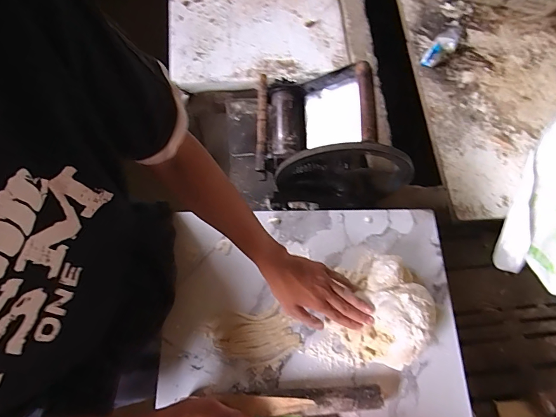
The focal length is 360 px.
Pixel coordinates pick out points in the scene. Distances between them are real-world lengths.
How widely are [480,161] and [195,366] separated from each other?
858 millimetres

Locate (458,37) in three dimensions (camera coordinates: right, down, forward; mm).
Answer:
(529, -501, 1067)

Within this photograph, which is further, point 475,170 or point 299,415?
point 475,170

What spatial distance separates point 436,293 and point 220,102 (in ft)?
2.732

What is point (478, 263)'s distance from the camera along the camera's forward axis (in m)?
1.045

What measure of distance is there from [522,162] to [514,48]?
14.92 inches

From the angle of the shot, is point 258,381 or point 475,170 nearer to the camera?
point 258,381

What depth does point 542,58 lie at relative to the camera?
109.8 centimetres

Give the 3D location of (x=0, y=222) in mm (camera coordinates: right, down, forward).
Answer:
(-182, 9, 239)

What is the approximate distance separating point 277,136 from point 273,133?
0.011 m

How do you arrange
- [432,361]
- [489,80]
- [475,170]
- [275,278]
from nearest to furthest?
[275,278]
[432,361]
[475,170]
[489,80]

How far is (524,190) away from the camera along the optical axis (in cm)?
92.6

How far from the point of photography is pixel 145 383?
64.8 centimetres

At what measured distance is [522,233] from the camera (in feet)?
2.759

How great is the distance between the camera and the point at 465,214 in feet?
3.016

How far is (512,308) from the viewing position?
100.7cm

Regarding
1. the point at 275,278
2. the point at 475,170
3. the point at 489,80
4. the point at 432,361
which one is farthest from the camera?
the point at 489,80

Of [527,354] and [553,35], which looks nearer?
[527,354]

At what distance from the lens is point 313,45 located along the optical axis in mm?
1100

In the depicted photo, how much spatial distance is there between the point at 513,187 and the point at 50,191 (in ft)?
3.343

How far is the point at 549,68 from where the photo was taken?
3.563 feet

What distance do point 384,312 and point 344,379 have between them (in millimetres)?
127

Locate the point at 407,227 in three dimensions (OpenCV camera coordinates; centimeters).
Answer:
(23.9, 3.5, 67.5)
